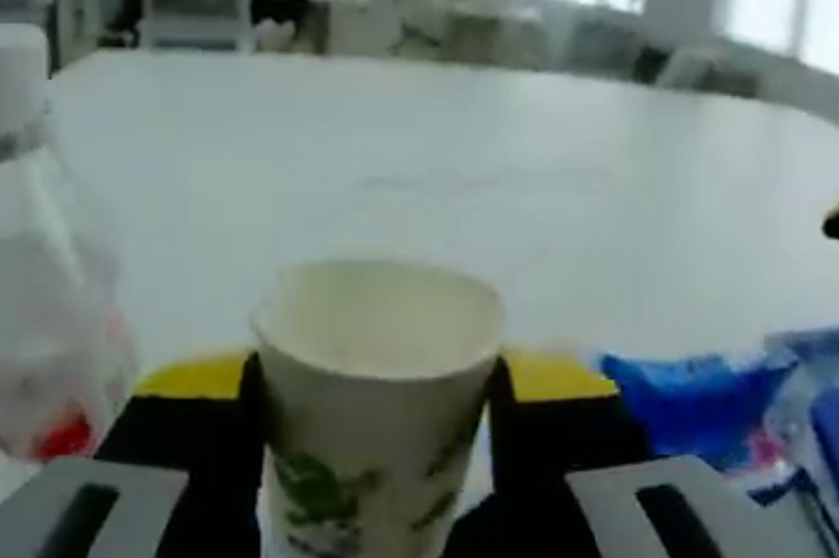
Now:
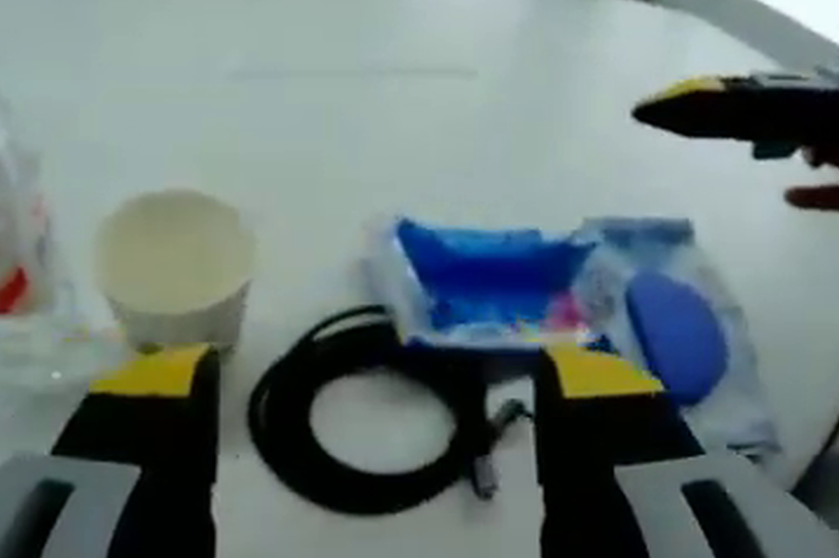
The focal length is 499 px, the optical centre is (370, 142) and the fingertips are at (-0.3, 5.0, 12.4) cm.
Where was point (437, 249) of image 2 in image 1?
[645, 390]
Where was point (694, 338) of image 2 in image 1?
out of view
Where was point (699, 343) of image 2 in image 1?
out of view
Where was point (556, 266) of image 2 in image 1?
[754, 396]
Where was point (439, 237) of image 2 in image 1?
[644, 375]
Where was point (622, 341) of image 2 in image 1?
[815, 469]
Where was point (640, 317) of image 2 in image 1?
[829, 440]
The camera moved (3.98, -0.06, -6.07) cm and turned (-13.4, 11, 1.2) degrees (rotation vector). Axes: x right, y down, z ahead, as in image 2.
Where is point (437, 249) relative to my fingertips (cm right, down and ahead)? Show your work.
Match in image 1: (645, 390)
Lens distortion: too large to triangulate
Depth by eye ≈ 25.2 cm
Right of the camera ≈ 3.4 cm
Down from the camera ≈ 5.6 cm
From the fingertips = (right, down, depth) − fingertips = (3.4, 5.6, 25.2) − (-0.3, 5.0, 12.4) = (3.7, 0.6, 12.8) cm
Between the fingers? no
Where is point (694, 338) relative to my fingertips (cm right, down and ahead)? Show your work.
Match in image 1: out of view, so can't triangulate
Depth by eye ≈ 25.8 cm
Right of the camera ≈ 21.3 cm
Down from the camera ≈ 12.9 cm
From the fingertips = (right, down, depth) − fingertips = (21.3, 12.9, 25.8) − (-0.3, 5.0, 12.4) = (21.6, 7.9, 13.4) cm
Between the fingers? no
